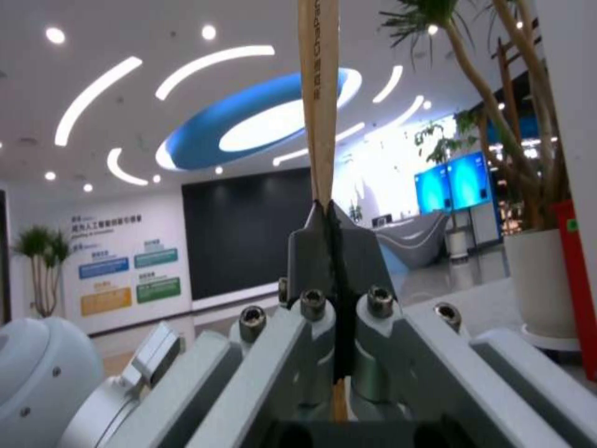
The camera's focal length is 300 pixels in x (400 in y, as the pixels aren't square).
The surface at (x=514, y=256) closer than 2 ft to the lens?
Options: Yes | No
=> No
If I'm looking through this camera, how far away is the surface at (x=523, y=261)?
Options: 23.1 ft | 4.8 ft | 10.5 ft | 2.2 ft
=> 4.8 ft
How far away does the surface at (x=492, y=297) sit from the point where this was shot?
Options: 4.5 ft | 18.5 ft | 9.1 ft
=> 9.1 ft
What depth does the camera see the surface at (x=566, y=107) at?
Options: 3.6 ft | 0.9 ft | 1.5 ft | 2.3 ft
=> 3.6 ft
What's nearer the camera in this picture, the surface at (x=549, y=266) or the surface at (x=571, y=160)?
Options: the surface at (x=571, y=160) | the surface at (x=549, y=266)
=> the surface at (x=571, y=160)
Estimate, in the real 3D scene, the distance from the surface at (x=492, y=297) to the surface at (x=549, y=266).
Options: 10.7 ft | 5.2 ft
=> 5.2 ft
